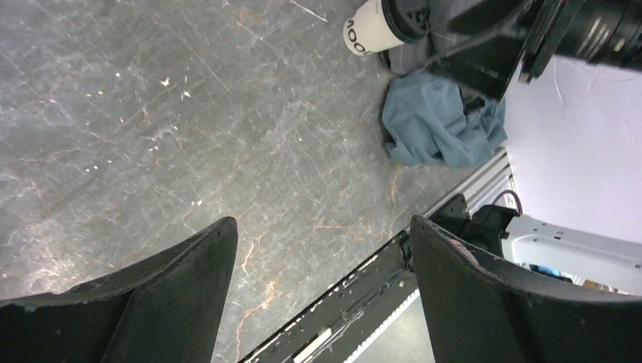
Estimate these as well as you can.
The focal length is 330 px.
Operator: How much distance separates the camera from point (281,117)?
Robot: 45.2 centimetres
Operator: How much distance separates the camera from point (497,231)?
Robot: 50.3 centimetres
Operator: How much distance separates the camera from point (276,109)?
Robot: 44.8 centimetres
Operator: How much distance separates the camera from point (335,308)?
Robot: 50.8 centimetres
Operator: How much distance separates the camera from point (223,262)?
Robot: 12.9 centimetres
